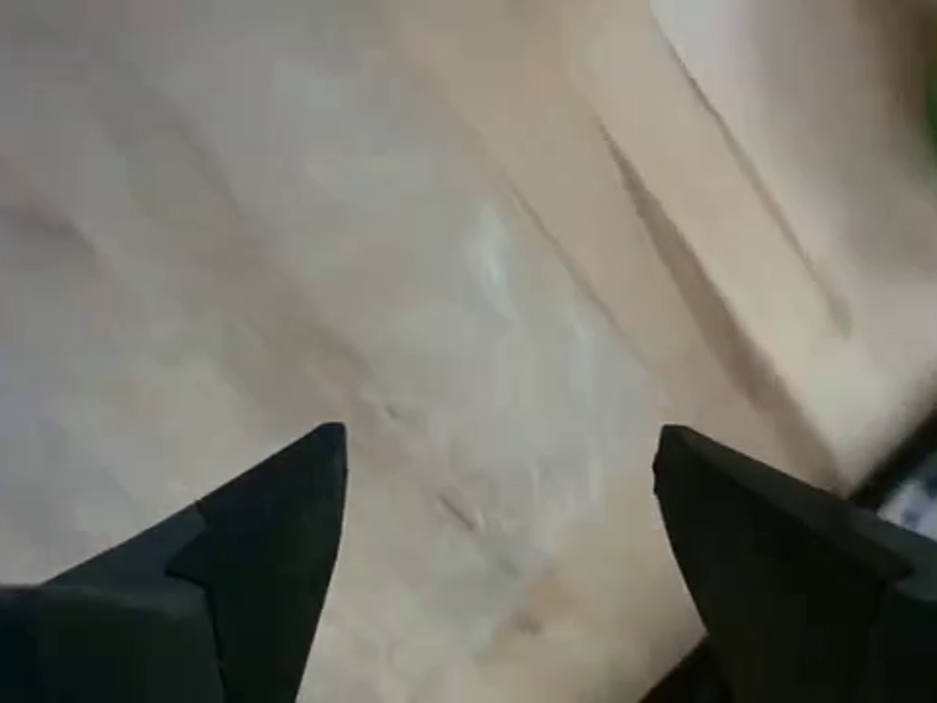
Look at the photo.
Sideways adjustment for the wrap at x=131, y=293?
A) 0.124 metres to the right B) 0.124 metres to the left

B

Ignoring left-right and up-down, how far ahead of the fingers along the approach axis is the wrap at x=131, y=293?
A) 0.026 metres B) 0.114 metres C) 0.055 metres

B

